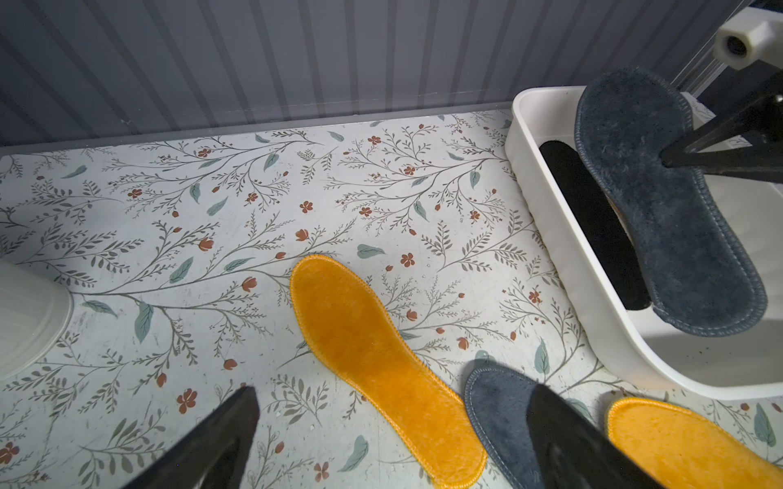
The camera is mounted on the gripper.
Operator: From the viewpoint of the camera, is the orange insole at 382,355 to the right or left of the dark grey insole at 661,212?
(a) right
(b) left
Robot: (b)
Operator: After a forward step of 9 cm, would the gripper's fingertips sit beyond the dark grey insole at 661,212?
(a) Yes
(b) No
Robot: (b)
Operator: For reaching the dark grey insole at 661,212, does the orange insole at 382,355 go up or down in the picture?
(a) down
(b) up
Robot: (b)
